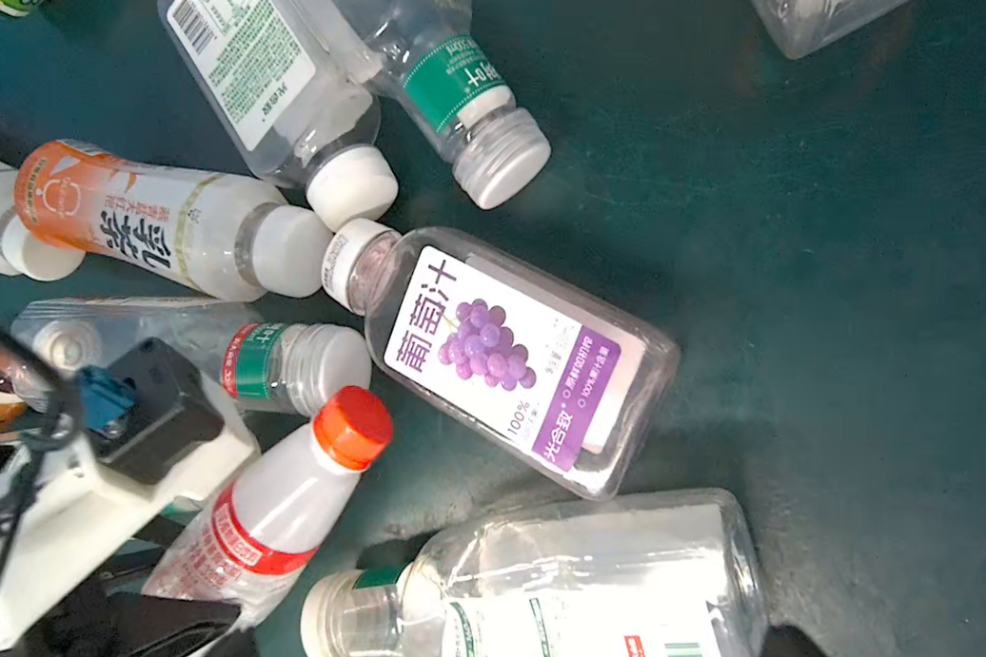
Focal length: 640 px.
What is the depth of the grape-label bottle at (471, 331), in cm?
27.1
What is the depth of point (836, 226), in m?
0.243
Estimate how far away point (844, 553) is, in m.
0.242
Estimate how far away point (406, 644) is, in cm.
27.0
